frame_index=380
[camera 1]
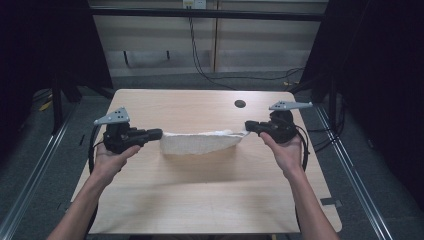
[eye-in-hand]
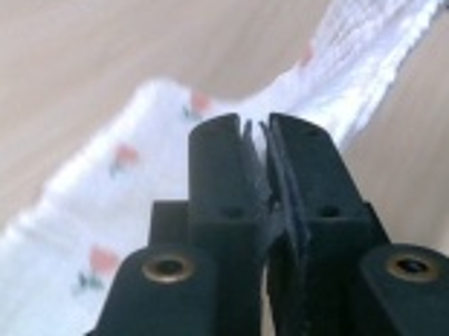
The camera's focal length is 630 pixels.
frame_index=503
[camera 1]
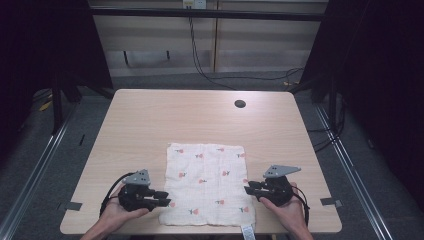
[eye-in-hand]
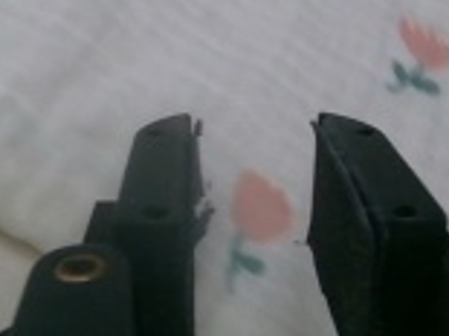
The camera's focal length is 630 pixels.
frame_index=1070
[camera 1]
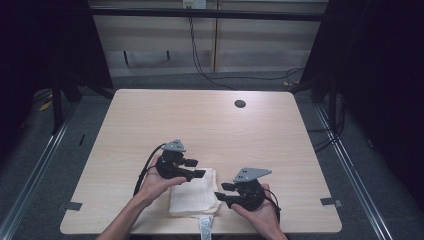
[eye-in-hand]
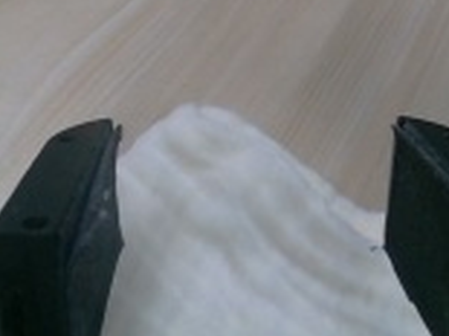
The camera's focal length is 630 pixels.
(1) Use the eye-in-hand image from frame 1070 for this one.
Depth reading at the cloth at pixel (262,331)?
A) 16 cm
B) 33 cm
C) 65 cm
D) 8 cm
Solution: A
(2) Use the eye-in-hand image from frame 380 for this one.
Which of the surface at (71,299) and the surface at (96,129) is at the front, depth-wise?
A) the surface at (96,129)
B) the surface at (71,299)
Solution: B
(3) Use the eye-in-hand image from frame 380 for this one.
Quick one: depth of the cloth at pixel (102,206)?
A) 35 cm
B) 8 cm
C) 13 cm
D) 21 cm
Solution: A
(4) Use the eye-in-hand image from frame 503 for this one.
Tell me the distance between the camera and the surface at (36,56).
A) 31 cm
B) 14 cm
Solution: B
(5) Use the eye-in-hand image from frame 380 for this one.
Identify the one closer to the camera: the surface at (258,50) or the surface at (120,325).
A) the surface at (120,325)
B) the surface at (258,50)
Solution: A
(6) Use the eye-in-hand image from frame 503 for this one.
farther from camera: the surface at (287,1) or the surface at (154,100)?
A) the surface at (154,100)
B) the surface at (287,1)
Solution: B
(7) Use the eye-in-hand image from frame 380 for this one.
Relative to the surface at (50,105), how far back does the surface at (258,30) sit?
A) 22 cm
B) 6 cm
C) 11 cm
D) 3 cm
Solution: C
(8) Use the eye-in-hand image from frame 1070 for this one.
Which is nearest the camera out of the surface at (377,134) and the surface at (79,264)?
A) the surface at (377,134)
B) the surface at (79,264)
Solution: B
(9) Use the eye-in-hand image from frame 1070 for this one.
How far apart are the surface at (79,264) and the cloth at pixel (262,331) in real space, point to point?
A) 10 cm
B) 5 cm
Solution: A
